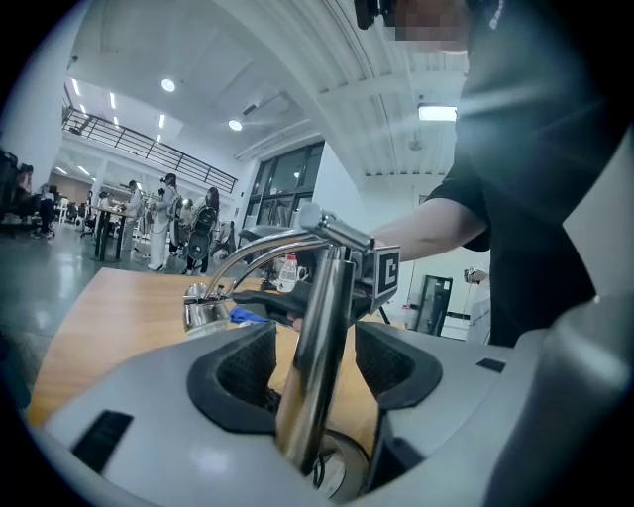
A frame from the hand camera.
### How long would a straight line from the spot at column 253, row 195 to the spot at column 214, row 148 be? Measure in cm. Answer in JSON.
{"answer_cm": 247.8}

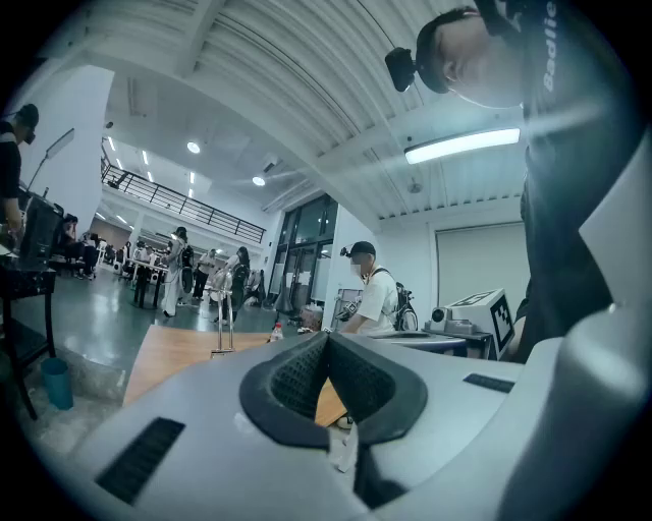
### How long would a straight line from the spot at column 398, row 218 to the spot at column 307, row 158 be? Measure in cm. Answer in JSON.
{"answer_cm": 212.8}

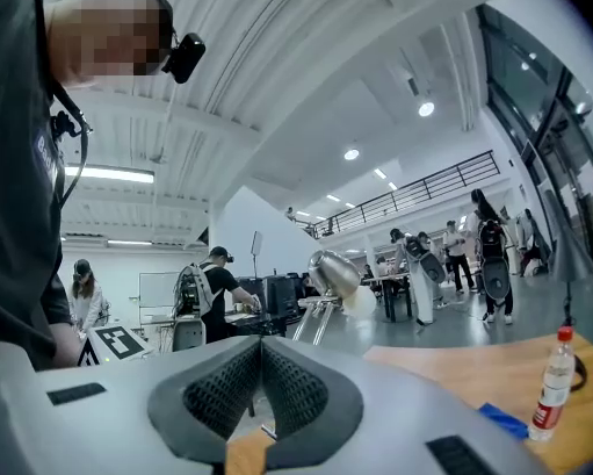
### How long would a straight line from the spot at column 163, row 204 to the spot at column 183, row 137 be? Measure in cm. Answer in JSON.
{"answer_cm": 160.6}

